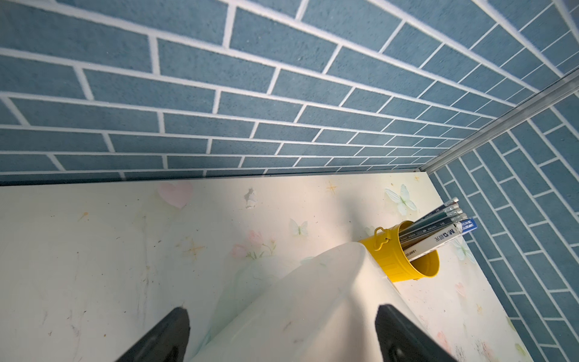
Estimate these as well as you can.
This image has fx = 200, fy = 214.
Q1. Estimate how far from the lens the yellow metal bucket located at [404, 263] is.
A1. The camera is 0.335 m from the yellow metal bucket located at [404, 263].

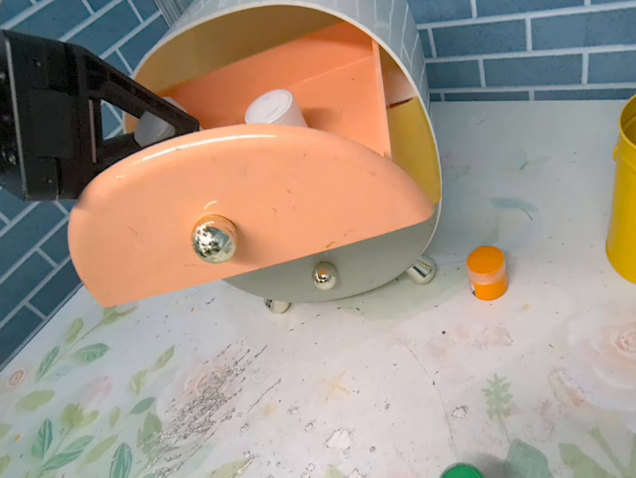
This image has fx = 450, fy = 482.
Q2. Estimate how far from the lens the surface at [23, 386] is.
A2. The camera is 0.575 m from the surface at [23, 386].

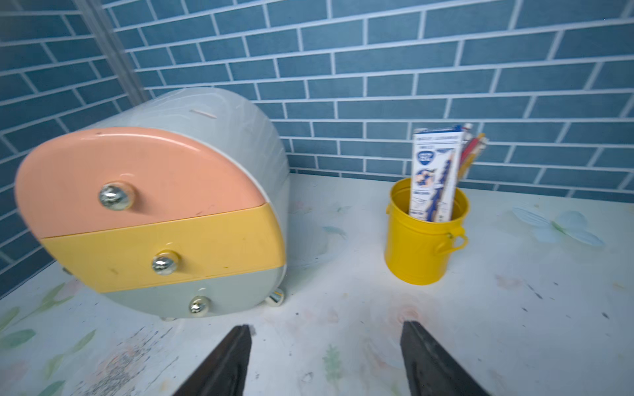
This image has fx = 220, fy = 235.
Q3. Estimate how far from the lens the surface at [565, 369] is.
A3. The camera is 0.240 m from the surface at [565, 369].

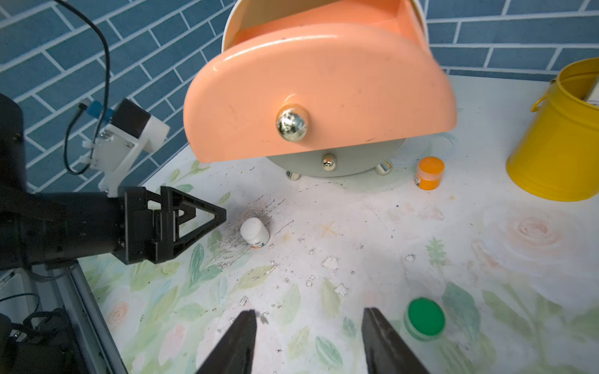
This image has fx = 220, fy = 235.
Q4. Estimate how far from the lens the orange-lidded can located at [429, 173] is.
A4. The camera is 0.296 m from the orange-lidded can located at [429, 173].

